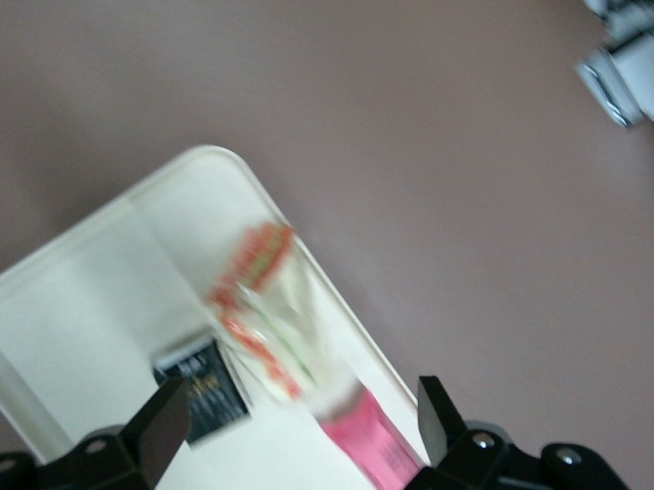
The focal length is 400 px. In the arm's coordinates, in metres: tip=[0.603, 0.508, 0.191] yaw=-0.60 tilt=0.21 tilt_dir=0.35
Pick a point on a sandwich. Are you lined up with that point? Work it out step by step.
Sandwich: at (269, 306)
Spot straight below the gripper: (294, 316)
Gap right in the image ≈ -0.022 m
Gap up in the image ≈ 0.011 m
Image right, in the arm's axes = (cos(yaw), sin(yaw)) = (cos(-0.60), sin(-0.60)) = (0.825, -0.565)
Image up, in the arm's axes = (-sin(yaw), cos(yaw)) = (0.565, 0.825)
Move = gap right × image right + gap up × image up = -0.022 × (0.825, -0.565) + 0.011 × (0.565, 0.825) = (-0.012, 0.022) m
Goal = tip + move = (0.603, 0.508) + (-0.012, 0.022) = (0.591, 0.530) m
Length of the move = √((-0.012)² + 0.022²) = 0.025 m
Lined up (within 0.02 m)? 0.025 ≥ 0.02, so no
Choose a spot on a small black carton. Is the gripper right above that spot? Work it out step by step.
Small black carton: at (201, 394)
Spot straight below the gripper: (294, 316)
Gap right in the image ≈ -0.075 m
Gap up in the image ≈ -0.056 m
Image right, in the arm's axes = (cos(yaw), sin(yaw)) = (cos(-0.60), sin(-0.60)) = (0.825, -0.565)
Image up, in the arm's axes = (-sin(yaw), cos(yaw)) = (0.565, 0.825)
Move = gap right × image right + gap up × image up = -0.075 × (0.825, -0.565) + (-0.056) × (0.565, 0.825) = (-0.094, -0.004) m
Goal = tip + move = (0.603, 0.508) + (-0.094, -0.004) = (0.509, 0.504) m
Length of the move = √((-0.094)² + (-0.004)²) = 0.094 m
Lined up (within 0.02 m)? 0.094 ≥ 0.02, so no
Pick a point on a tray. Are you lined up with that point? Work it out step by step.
Tray: at (92, 296)
Spot straight below the gripper: (294, 316)
Gap right in the image ≈ -0.168 m
Gap up in the image ≈ 0.022 m
Image right, in the arm's axes = (cos(yaw), sin(yaw)) = (cos(-0.60), sin(-0.60)) = (0.825, -0.565)
Image up, in the arm's axes = (-sin(yaw), cos(yaw)) = (0.565, 0.825)
Move = gap right × image right + gap up × image up = -0.168 × (0.825, -0.565) + 0.022 × (0.565, 0.825) = (-0.126, 0.113) m
Goal = tip + move = (0.603, 0.508) + (-0.126, 0.113) = (0.477, 0.621) m
Length of the move = √((-0.126)² + 0.113²) = 0.169 m
Lined up (within 0.02 m)? 0.169 ≥ 0.02, so no
